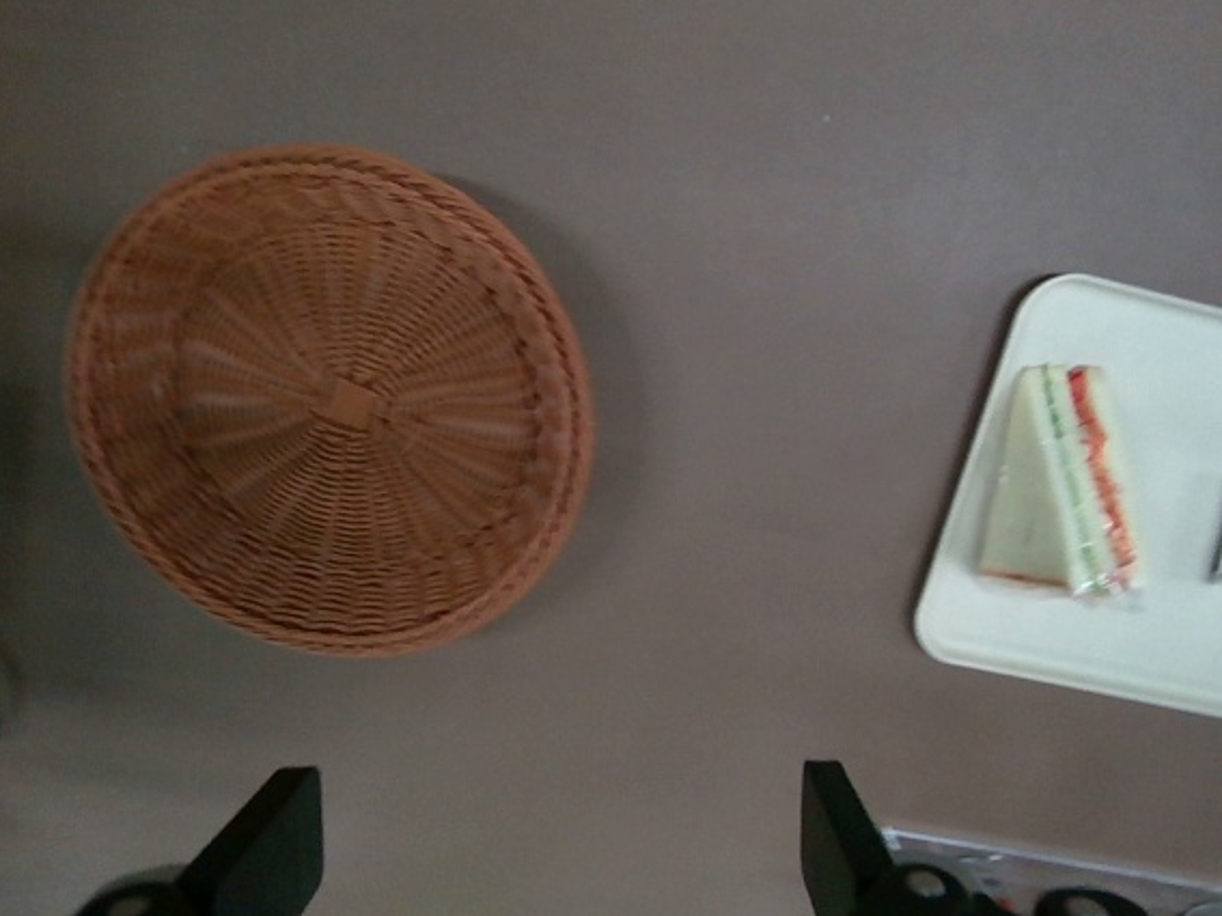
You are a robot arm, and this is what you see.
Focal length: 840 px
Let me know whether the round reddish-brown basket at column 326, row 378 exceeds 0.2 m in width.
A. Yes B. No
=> A.
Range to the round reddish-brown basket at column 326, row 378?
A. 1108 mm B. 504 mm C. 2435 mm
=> B.
